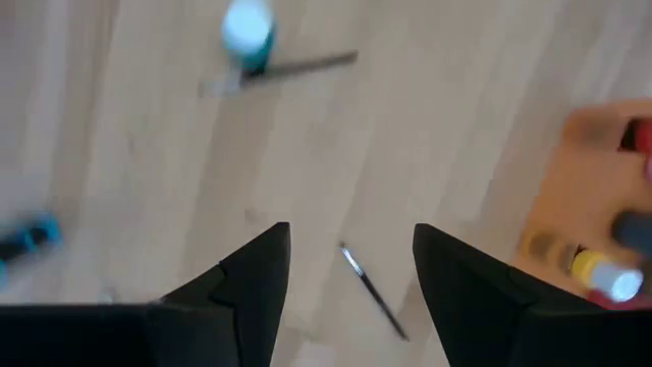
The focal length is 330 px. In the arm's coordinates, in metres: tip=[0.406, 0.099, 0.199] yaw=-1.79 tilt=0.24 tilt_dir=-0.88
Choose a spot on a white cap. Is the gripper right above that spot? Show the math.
White cap: pixel (616, 280)
Going straight down, the gripper lands at: (302, 163)
Gap right in the image ~ 0.255 m
Gap up in the image ~ -0.092 m
Image right, in the arm's axes = (cos(yaw), sin(yaw)) = (cos(-1.79), sin(-1.79)) = (-0.217, -0.976)
Image up, in the arm's axes = (-sin(yaw), cos(yaw)) = (0.976, -0.217)
Move = gap right * image right + gap up * image up = 0.255 * (-0.217, -0.976) + (-0.092) * (0.976, -0.217) = (-0.145, -0.229) m
Target = tip + move = (0.406, 0.099) + (-0.145, -0.229) = (0.261, -0.130) m
Distance to move = sqrt((-0.145)**2 + (-0.229)**2) = 0.271 m
Lined up (within 0.02 m)? 0.271 >= 0.02, so no
